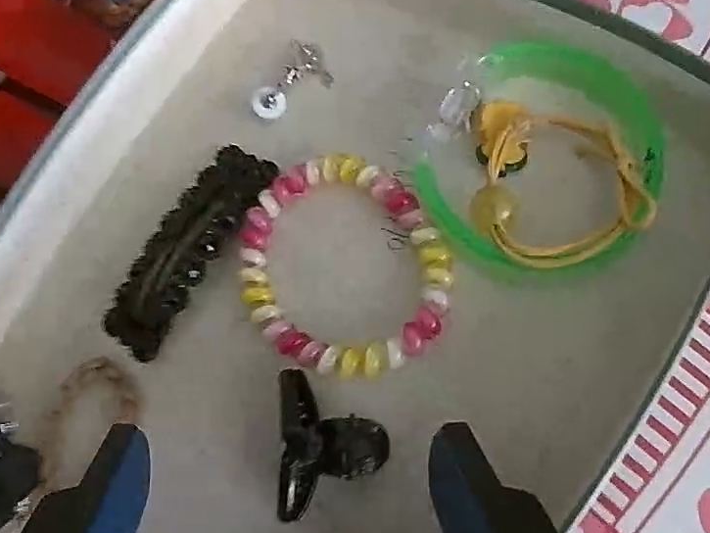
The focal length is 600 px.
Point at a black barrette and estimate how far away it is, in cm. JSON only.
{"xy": [191, 233], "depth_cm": 20.0}
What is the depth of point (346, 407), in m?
0.170
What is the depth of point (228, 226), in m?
0.198
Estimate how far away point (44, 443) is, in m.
0.209
